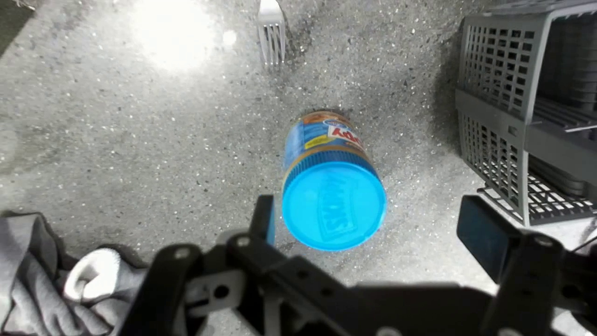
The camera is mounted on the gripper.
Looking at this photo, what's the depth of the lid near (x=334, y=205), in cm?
22.7
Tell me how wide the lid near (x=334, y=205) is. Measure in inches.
2.7
